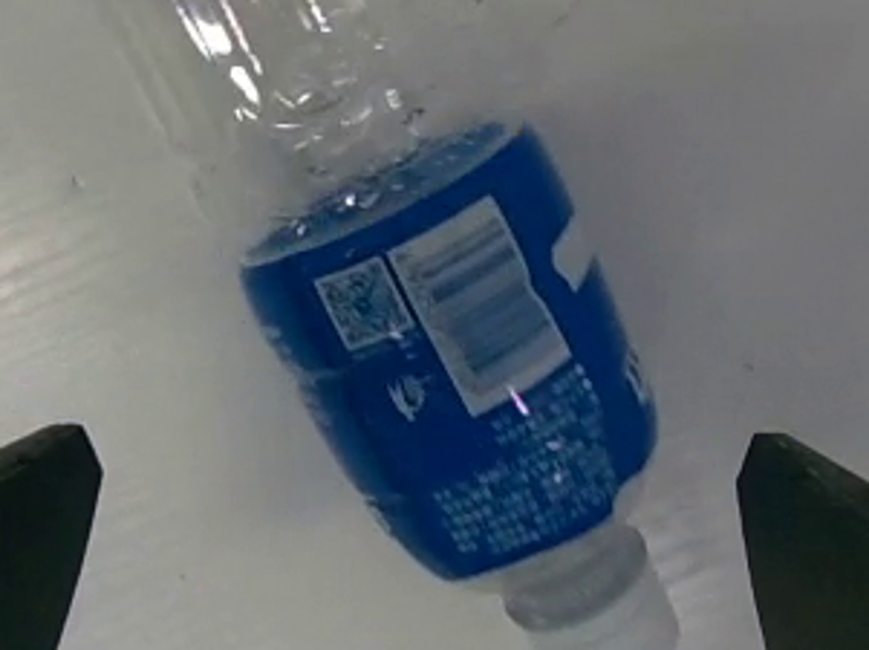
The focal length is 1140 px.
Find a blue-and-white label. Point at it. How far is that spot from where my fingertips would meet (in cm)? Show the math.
Where the fingertips would meet: at (410, 458), depth ≈ 14.9 cm
Blue-and-white label: at (446, 327), depth ≈ 19.9 cm
Forward = object depth − fingertip depth = 19.9 − 14.9 = 5.0 cm
Right of the fingertips ≈ 0.4 cm
Down from the fingertips ≈ -1.6 cm
Straight-line distance = √(forward² + right² + down²) = √(5.0² + 0.4² + (-1.6)²) = 5.3 cm
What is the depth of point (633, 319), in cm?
26.4
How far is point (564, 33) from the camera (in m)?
0.252
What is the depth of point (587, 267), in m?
0.217
